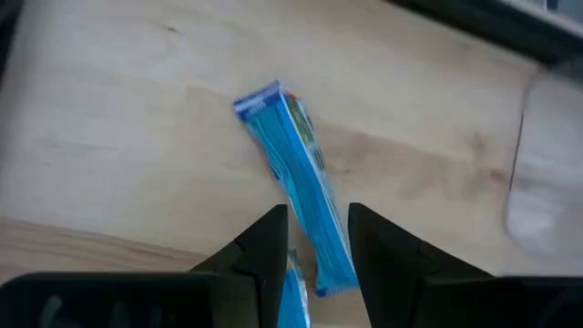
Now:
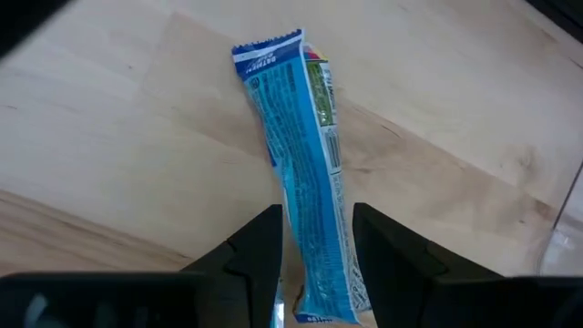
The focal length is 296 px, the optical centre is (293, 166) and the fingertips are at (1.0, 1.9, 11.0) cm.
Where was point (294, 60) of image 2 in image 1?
[278, 103]
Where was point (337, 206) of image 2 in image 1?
[329, 200]
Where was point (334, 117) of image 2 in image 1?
[314, 137]
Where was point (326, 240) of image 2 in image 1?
[326, 224]
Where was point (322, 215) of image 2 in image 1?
[319, 208]
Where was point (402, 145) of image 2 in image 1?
[372, 146]
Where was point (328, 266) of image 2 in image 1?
[331, 245]
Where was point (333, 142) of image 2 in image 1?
[317, 155]
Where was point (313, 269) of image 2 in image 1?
[321, 249]
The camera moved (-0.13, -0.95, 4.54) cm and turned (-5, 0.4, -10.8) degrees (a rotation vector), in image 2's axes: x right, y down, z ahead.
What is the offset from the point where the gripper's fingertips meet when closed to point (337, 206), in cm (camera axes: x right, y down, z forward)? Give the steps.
In image 1: (329, 200)
Lens distortion: small
Without the rotation = (329, 200) rotated by (5, -0.4, 10.8) degrees = (322, 180)
Disparity in y = 180 − 206 = -26 px
Pixels from centre = 180 − 166 = 14 px
Depth = (focal length × move down − pixels from centre × move ahead) ÷ disparity = (296 × (-0.95) − 14 × 4.54) ÷ (-26) = (-281.2 − 63.56) ÷ (-26) = -344.76 ÷ (-26) = 13.3 cm
Right of the camera = (x − centre x) × depth ÷ focal length = (337 − 293) × 13.3 ÷ 296 = 2.0 cm
Down from the camera = (y − centre y) × depth ÷ focal length = (206 − 166) × 13.3 ÷ 296 = 1.8 cm
From the fingertips = (right, down, depth) − fingertips = (2.0, 1.8, 13.3) − (1.0, 1.9, 11.0) = (1.0, -0.1, 2.3) cm
Between the fingers? no
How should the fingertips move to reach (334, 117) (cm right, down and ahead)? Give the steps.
In image 1: (314, 137)
Lens distortion: small
Without the rotation = (314, 137) rotated by (5, -0.4, 10.8) degrees = (320, 115)
Disparity in x = 320 − 334 = -14 px
Pixels from centre = 320 − 293 = 27 px
Depth = (focal length × move right − pixels from centre × move ahead) ÷ disparity = (296 × (-0.13) − 27 × 4.54) ÷ (-14) = (-38.48 − 122.58) ÷ (-14) = -161.06 ÷ (-14) = 11.5 cm
Right of the camera = (x − centre x) × depth ÷ focal length = (334 − 293) × 11.5 ÷ 296 = 1.6 cm
Down from the camera = (y − centre y) × depth ÷ focal length = (117 − 166) × 11.5 ÷ 296 = -1.9 cm
From the fingertips = (right, down, depth) − fingertips = (1.6, -1.9, 11.5) − (1.0, 1.9, 11.0) = (0.6, -3.8, 0.5) cm
Between the fingers? no
